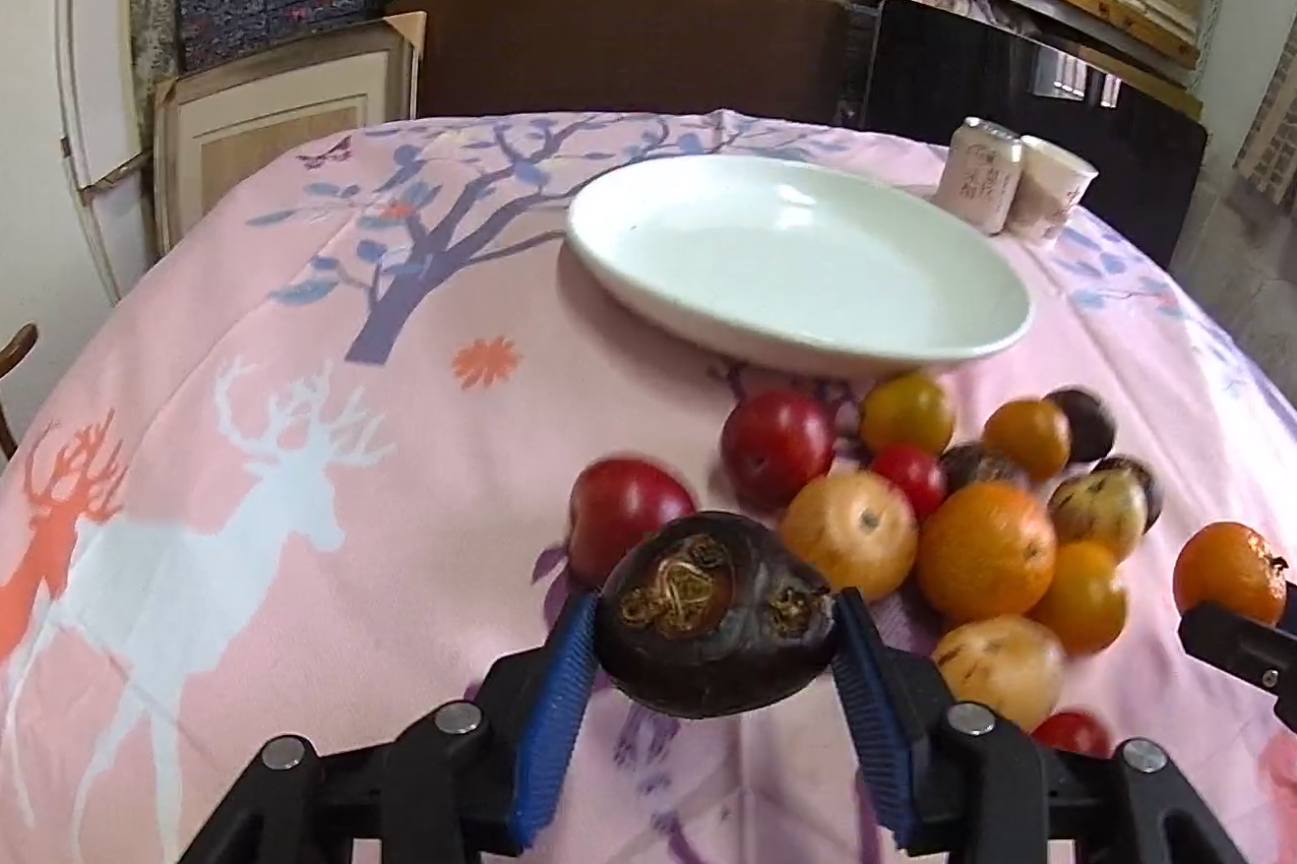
Question: The dark chestnut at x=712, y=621 narrower than 4 inches?
A: Yes
B: No
Answer: A

Question: The white plate at x=789, y=266 is the goal: which vertical direction on screen gets the dark chestnut there?
A: up
B: down
Answer: A

Question: would the white plate at x=789, y=266 travel farther from the camera or closer to it on its way to the dark chestnut?
A: farther
B: closer
Answer: B

